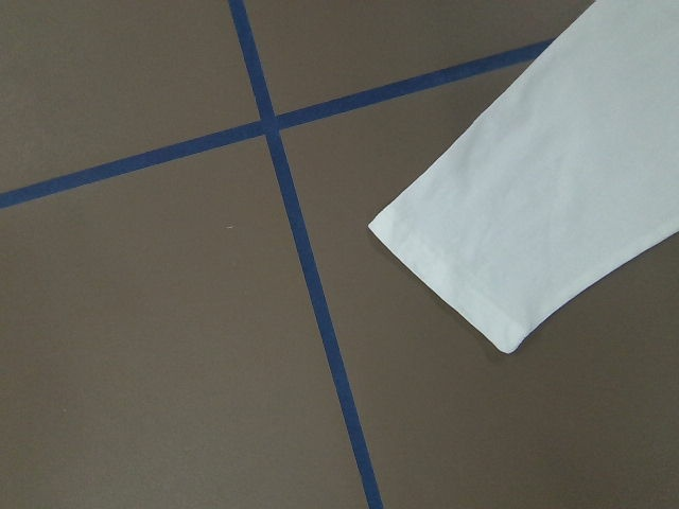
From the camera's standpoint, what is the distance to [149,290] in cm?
34.6

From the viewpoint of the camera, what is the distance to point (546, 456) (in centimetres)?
35.3

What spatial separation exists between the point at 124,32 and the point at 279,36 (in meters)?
0.106

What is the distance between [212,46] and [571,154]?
10.06 inches

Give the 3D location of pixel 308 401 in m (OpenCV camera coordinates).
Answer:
(-0.023, 0.102, 0.350)

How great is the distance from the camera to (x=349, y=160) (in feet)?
1.116

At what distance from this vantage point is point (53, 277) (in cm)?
34.6

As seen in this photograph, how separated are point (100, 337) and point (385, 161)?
0.235 meters

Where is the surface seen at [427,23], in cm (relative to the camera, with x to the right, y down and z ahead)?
(5.9, -15.8, 33.4)

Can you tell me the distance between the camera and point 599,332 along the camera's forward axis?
347mm

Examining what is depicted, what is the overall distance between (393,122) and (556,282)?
0.158m

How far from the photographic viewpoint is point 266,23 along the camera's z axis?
33.5 cm

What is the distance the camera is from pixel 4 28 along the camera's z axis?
1.099 ft

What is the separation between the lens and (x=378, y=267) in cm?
34.5

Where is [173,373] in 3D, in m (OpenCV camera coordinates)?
(-0.118, 0.082, 0.350)

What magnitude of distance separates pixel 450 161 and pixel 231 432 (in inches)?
9.62

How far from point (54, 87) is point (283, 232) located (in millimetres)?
186

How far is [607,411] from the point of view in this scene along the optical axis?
0.350 metres
